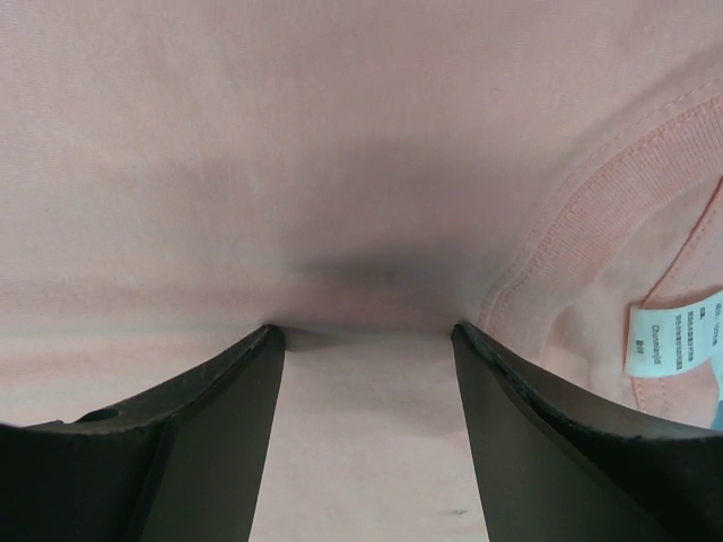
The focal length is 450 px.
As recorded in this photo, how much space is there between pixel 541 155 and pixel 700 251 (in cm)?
6.3

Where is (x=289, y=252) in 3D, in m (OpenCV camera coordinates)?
(-0.025, -0.008, 0.138)

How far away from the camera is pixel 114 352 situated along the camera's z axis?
157mm

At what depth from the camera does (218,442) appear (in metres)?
0.09

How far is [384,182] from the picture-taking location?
0.13m

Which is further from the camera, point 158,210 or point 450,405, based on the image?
point 450,405

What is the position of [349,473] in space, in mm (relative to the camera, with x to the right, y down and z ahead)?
(-9, 83, 188)

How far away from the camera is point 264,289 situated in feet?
0.47

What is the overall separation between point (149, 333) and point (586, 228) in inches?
5.81

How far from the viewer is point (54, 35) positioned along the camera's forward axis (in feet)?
0.36

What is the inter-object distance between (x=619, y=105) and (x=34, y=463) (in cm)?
14.0

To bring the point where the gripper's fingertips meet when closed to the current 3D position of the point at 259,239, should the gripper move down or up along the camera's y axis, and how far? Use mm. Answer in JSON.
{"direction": "up", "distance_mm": 30}

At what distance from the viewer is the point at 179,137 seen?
4.80 inches

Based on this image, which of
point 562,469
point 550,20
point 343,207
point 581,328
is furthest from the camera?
point 581,328

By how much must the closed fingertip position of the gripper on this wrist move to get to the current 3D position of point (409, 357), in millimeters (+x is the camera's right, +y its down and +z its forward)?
(15, 10, 9)

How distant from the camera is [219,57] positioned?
0.11 m

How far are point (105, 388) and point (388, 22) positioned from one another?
0.518 ft

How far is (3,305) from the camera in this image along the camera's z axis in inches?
5.81

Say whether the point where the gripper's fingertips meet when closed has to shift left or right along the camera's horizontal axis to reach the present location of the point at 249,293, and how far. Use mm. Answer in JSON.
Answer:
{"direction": "left", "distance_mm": 38}

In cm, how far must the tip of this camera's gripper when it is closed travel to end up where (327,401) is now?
3.8

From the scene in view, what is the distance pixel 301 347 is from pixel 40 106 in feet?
0.34

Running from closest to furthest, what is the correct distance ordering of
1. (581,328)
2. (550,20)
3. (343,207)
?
(550,20), (343,207), (581,328)

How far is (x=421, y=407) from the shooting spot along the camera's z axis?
17.0 cm

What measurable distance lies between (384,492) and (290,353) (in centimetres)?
8.4

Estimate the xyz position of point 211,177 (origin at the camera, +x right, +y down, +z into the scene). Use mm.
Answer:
(-46, -29, 127)

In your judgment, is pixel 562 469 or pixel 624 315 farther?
pixel 624 315
